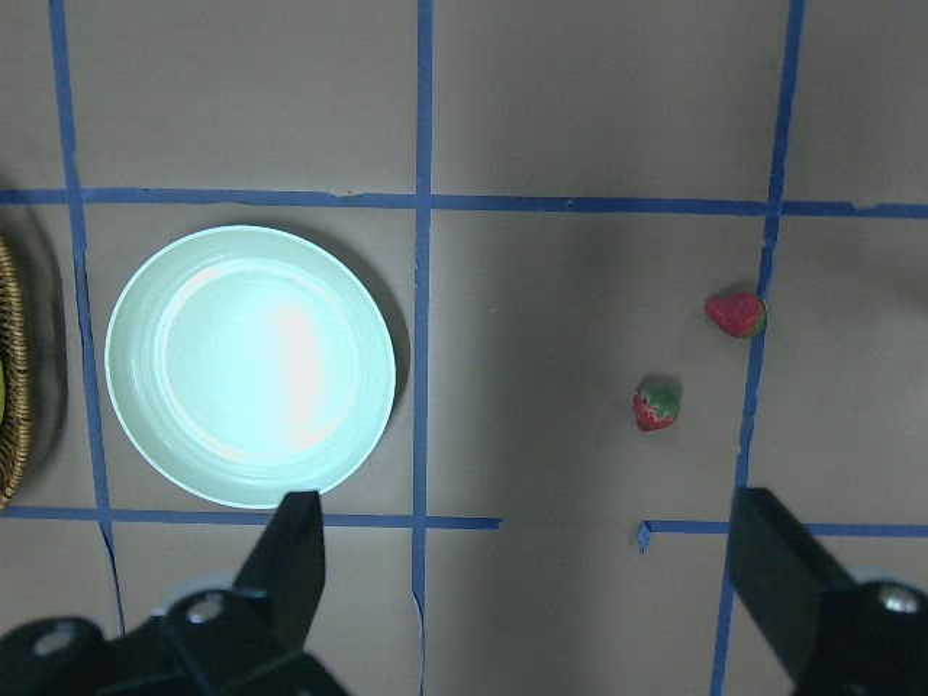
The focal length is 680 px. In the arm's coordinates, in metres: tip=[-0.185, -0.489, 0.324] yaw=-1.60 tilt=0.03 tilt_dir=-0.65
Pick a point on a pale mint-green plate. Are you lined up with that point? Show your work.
Pale mint-green plate: at (250, 358)
Going straight down, the gripper lands at: (494, 317)
Gap right in the picture ~ -0.173 m
Gap up in the picture ~ -0.026 m
Picture right, in the arm's axes = (cos(yaw), sin(yaw)) = (cos(-1.60), sin(-1.60)) = (-0.029, -1.000)
Picture up, in the arm's axes = (-sin(yaw), cos(yaw)) = (1.000, -0.029)
Move = gap right * picture right + gap up * picture up = -0.173 * (-0.029, -1.000) + (-0.026) * (1.000, -0.029) = (-0.021, 0.174) m
Target = tip + move = (-0.185, -0.489) + (-0.021, 0.174) = (-0.206, -0.315) m
Distance to move = sqrt((-0.021)**2 + 0.174**2) = 0.175 m
Lined up (within 0.02 m)? 0.175 >= 0.02, so no
